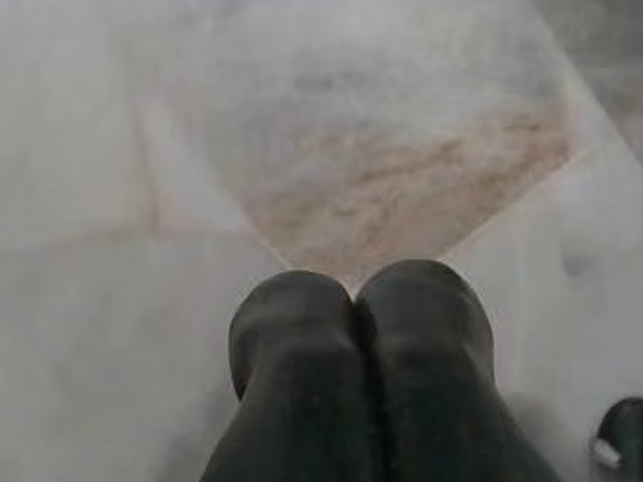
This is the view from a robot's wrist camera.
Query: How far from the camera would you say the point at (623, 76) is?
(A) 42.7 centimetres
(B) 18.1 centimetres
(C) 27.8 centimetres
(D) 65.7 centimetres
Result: (D)
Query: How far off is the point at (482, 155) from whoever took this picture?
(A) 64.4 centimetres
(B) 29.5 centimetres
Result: (A)
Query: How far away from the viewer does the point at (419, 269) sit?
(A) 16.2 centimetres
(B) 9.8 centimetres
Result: (B)
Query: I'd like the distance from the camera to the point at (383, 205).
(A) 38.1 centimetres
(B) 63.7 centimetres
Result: (B)
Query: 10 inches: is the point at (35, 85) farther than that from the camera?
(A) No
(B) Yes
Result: (B)
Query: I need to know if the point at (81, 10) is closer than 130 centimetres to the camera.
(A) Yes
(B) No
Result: (A)
